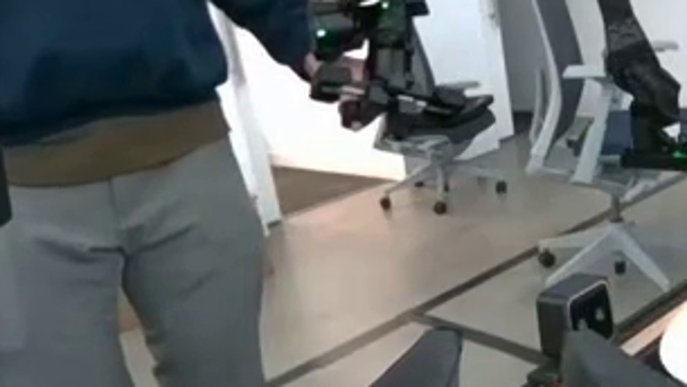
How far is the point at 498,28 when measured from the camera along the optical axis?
362.3cm

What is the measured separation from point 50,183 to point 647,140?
66.1cm

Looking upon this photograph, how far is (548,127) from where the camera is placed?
2449mm

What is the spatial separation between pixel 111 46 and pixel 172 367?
1.209 feet

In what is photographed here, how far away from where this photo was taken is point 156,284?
0.818 metres

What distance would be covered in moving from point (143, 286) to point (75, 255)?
0.098m

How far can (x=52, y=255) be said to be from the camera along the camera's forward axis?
0.733 meters

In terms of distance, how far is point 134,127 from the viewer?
744mm

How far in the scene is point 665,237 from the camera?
2.437m

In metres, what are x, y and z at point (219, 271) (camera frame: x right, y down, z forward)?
(-0.133, 0.087, 0.834)

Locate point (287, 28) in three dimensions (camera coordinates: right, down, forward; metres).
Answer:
(-0.058, -0.180, 0.839)

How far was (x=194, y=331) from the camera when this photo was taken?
33.12 inches

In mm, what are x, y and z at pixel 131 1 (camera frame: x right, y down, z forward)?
(-185, -170, 703)

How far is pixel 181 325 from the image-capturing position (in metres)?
0.837

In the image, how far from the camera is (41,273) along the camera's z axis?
2.397 feet

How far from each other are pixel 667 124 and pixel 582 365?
85.6 cm
